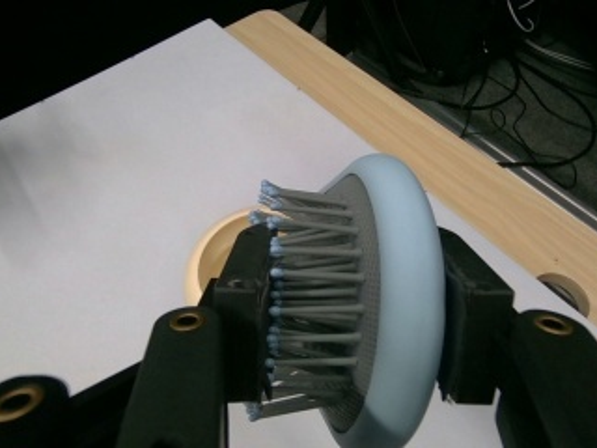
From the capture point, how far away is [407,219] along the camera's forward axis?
0.080 meters

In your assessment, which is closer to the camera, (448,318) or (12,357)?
(448,318)

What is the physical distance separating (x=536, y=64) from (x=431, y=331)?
1.784 meters

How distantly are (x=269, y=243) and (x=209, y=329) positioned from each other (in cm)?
2.8

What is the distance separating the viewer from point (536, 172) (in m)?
1.251

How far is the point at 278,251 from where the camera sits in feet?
0.286

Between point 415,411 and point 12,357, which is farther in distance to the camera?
point 12,357

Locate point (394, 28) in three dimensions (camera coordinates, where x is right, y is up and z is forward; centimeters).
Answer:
(33.8, 68.5, 141.4)

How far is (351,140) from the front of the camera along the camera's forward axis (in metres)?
0.438

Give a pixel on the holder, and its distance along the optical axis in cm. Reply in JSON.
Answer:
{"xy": [213, 252], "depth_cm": 27.1}

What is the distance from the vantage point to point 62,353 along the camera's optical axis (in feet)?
1.108

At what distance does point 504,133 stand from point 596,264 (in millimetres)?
1113

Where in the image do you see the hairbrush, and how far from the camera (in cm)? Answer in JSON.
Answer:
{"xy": [375, 308], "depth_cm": 7.9}

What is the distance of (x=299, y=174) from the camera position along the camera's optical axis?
418 millimetres

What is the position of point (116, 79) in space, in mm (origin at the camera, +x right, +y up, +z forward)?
(-234, 186, 523)

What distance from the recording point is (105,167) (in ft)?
1.459

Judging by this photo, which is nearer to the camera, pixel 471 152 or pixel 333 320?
pixel 333 320

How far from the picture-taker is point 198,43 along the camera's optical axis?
55.0cm

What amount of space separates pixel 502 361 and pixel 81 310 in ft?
1.214
